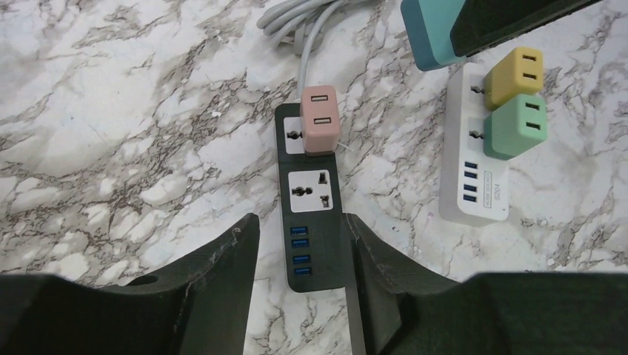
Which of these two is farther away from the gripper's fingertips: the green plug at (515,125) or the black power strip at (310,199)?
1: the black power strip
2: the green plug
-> 2: the green plug
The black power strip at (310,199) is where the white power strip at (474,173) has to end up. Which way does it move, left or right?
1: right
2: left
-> 2: left
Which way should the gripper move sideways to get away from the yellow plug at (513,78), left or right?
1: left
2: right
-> 1: left
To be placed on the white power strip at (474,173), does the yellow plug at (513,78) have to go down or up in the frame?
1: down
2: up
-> 1: down
